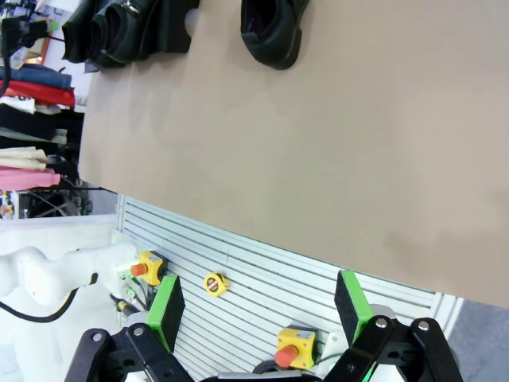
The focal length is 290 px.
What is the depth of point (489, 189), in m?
0.287
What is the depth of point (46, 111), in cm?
138.4
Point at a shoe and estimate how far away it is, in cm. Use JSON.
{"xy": [271, 33], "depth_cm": 37.0}
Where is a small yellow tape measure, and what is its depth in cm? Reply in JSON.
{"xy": [216, 284], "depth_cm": 69.7}
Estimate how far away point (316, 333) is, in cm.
57.0
